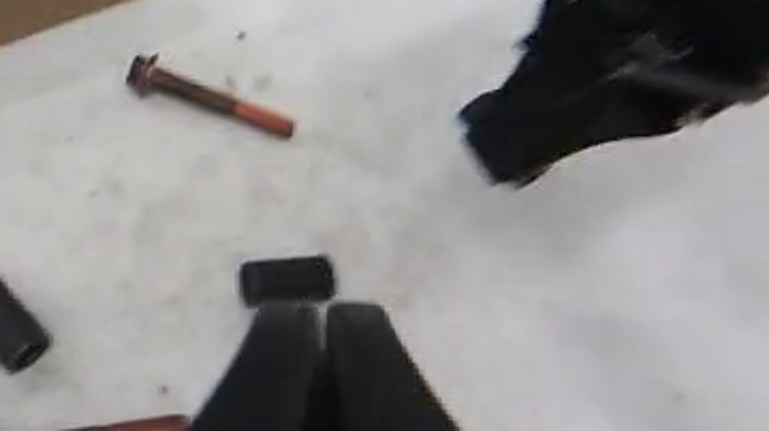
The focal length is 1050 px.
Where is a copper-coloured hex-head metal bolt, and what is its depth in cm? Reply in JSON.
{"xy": [146, 77], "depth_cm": 43.9}
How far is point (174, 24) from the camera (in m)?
0.48
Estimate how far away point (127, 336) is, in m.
0.37
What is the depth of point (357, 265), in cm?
42.0
